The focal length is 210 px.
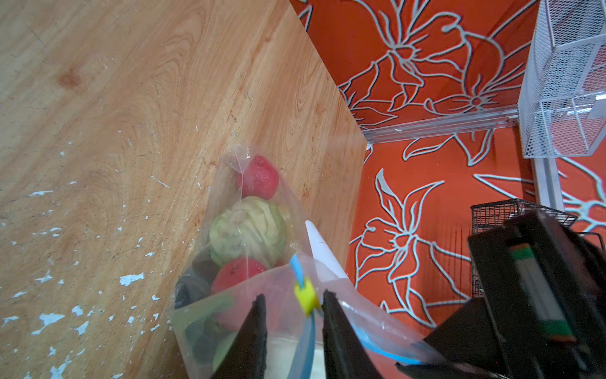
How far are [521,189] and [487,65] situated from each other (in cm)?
26.6

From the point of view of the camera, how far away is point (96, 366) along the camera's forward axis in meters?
0.19

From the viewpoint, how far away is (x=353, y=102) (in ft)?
2.15

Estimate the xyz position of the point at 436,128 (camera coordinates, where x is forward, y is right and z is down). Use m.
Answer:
(0.620, 0.411, -0.150)

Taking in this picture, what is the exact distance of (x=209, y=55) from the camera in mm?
280

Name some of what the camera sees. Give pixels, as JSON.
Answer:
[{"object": "slider", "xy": [307, 297]}]

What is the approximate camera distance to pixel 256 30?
0.34 meters

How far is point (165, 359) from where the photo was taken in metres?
0.23

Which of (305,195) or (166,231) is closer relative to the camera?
(166,231)

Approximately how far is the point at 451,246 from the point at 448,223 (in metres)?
0.05

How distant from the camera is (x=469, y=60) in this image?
0.47 m

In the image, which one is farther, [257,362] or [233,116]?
[233,116]

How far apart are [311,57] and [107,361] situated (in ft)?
1.76

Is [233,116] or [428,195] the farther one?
[428,195]

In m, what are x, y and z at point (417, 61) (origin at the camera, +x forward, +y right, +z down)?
(0.497, 0.285, -0.266)

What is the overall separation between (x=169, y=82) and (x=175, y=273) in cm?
20.4

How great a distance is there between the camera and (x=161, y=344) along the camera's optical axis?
23.2cm

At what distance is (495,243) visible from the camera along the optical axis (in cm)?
8.9
